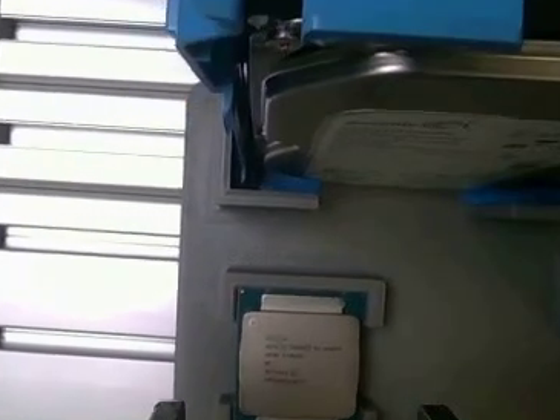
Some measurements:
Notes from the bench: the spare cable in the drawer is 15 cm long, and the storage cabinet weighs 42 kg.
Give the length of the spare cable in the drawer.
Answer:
15 cm
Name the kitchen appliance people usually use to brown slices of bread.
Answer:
A toaster
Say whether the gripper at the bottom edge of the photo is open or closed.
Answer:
The gripper is open, with its two dark fingertips spread well apart.
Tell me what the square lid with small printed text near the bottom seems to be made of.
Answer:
It seems to be made of metal.
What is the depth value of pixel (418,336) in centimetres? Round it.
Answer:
~22 cm
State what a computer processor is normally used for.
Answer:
Running a computer's instructions
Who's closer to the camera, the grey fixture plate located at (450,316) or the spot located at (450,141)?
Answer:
the spot located at (450,141)
